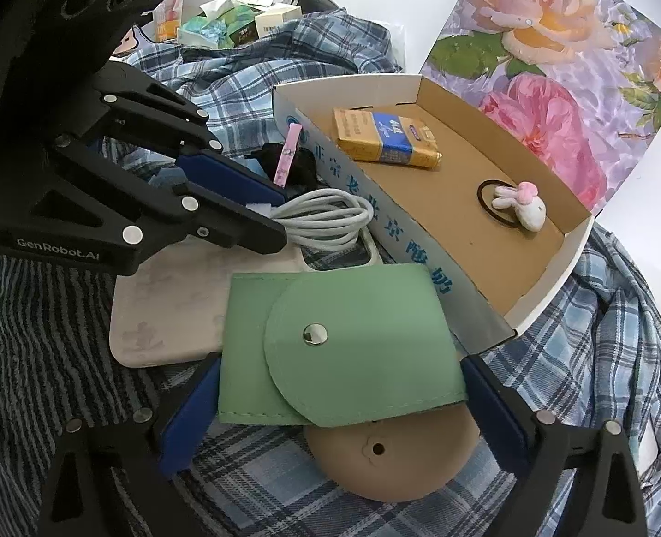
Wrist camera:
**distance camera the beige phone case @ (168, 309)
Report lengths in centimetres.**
11.7 centimeters.

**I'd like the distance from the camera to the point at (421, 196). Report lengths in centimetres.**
20.0 centimeters.

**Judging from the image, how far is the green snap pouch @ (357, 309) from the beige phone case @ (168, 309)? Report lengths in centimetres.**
8.8 centimeters.

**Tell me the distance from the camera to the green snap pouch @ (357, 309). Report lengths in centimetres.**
11.7 centimeters.

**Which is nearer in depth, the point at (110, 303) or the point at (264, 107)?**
The point at (110, 303).

